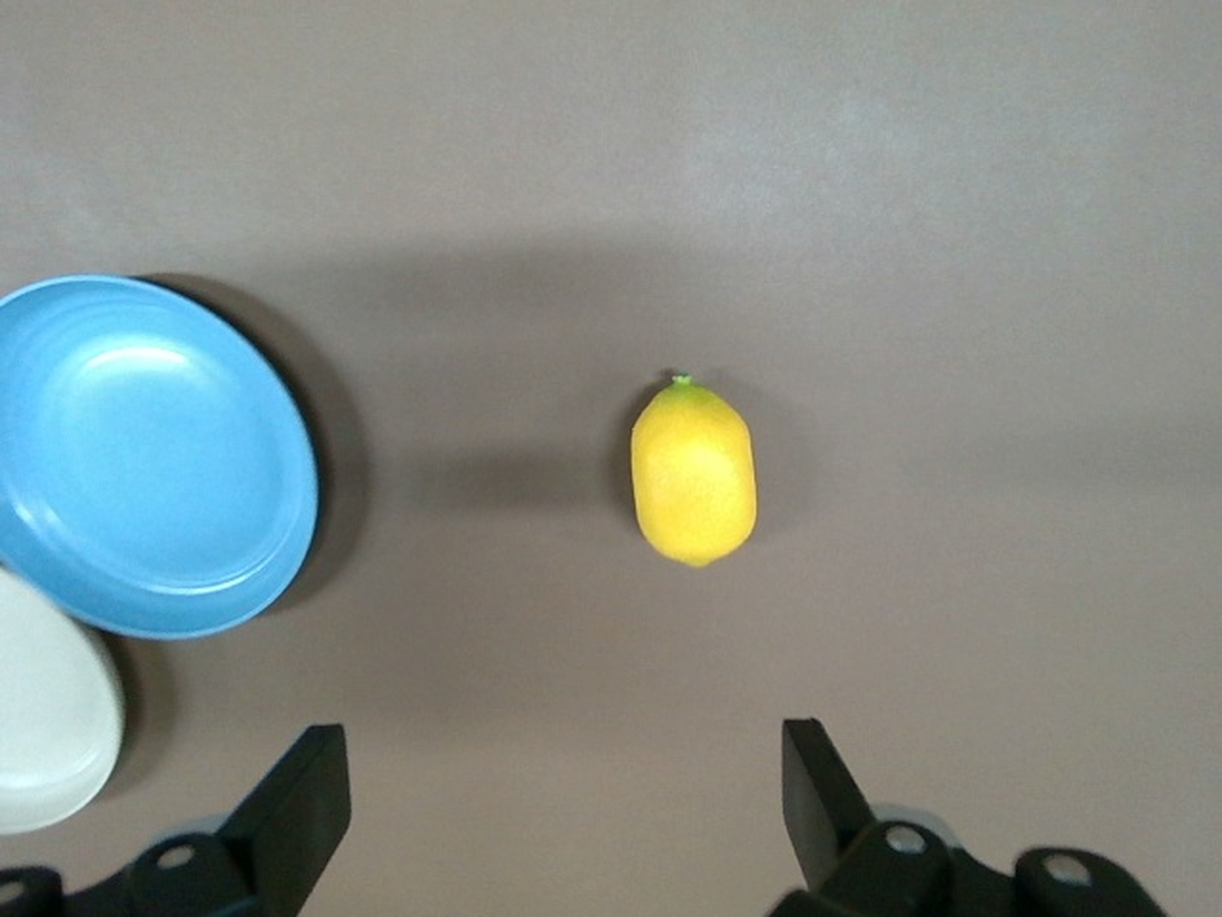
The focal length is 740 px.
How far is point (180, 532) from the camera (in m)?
0.41
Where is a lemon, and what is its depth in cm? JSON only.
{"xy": [694, 472], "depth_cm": 32.8}
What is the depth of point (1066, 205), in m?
0.33
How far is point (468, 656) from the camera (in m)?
0.43
